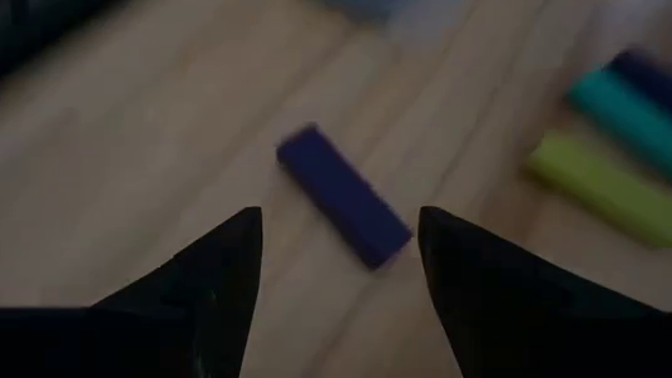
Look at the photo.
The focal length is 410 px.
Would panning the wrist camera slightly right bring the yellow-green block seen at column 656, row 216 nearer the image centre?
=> Yes
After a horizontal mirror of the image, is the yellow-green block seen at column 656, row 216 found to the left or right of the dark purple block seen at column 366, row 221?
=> Left
